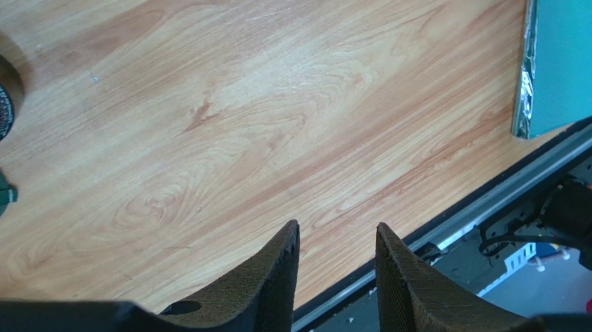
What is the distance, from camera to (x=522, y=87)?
0.341 meters

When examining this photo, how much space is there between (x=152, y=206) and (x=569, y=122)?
1.224ft

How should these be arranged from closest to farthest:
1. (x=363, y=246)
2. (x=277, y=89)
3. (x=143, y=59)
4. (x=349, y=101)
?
1. (x=143, y=59)
2. (x=277, y=89)
3. (x=349, y=101)
4. (x=363, y=246)

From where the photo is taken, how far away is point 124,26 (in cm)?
23.0

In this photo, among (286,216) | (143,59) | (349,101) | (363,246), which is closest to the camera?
(143,59)

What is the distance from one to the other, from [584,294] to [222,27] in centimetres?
65.7

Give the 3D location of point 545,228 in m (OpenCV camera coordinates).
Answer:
(0.282, 0.071, 0.428)

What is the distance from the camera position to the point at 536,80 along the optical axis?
1.102ft

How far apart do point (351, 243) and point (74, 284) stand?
8.36 inches

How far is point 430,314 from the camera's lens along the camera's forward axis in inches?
2.66

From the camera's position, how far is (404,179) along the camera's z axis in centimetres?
35.0

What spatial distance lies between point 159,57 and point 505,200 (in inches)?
14.06

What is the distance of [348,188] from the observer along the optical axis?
332 millimetres

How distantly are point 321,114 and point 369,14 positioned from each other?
0.247 feet

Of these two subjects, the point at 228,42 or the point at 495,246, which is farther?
the point at 495,246

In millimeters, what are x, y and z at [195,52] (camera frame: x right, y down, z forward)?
(-58, -67, 248)

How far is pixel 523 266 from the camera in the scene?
0.476 m

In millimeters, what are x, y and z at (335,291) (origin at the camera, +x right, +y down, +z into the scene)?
(38, 120, 382)

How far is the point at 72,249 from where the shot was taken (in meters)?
0.275

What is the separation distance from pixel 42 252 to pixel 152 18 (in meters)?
0.162

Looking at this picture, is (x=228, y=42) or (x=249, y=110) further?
(x=249, y=110)

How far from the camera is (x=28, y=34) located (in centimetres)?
21.8

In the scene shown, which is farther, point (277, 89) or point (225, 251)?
point (225, 251)
